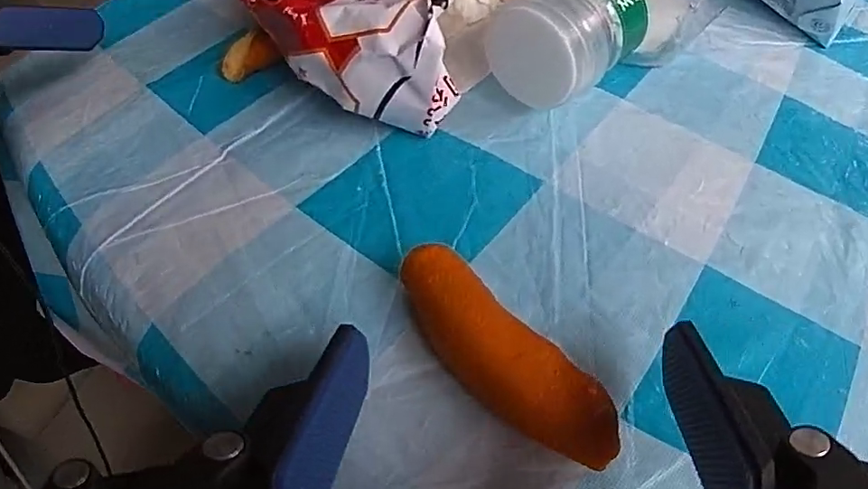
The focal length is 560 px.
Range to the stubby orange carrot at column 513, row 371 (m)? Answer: Approximately 0.116 m.
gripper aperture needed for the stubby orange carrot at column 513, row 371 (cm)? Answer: The stubby orange carrot at column 513, row 371: about 2.0 cm.
